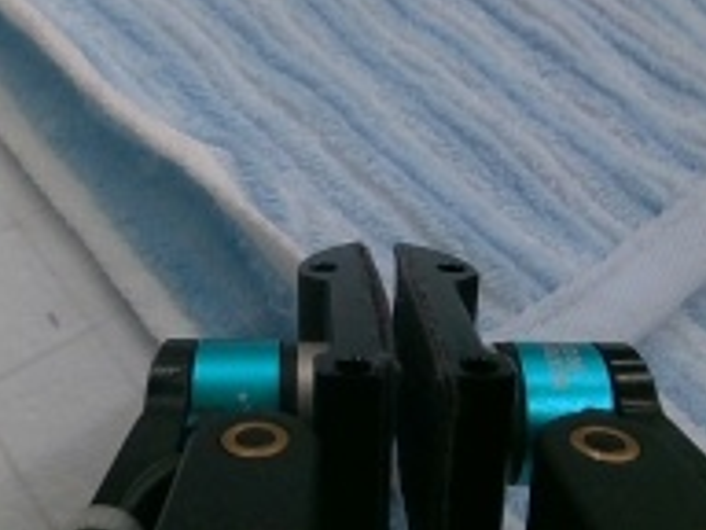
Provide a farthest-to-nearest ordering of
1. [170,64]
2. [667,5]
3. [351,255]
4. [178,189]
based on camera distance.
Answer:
[667,5], [170,64], [178,189], [351,255]

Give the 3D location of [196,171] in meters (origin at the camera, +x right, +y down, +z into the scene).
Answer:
(-0.025, -0.015, 0.124)

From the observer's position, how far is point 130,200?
13.4 cm

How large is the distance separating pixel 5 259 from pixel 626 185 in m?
0.119

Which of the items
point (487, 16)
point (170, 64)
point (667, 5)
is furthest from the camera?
point (667, 5)

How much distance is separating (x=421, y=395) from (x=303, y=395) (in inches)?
0.48

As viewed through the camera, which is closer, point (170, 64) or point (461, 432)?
point (461, 432)

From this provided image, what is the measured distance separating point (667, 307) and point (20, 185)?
0.380 ft

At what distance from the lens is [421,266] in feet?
0.319

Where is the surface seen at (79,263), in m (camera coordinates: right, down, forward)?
(-0.044, 0.000, 0.127)

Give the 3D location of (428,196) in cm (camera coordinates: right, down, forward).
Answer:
(1.4, -1.3, 15.0)

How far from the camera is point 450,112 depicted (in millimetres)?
166

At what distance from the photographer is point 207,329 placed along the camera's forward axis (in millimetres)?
106

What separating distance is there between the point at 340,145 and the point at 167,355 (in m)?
0.079

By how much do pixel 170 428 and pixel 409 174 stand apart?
87 mm

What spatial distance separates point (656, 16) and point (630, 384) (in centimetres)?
15.3

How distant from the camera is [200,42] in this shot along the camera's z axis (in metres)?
0.164

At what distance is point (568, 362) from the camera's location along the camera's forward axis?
84mm

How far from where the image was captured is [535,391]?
0.081 meters

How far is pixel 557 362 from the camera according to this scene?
84 mm

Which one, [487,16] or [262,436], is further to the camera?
[487,16]

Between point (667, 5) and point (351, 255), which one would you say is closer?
point (351, 255)

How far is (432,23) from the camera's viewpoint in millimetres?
184
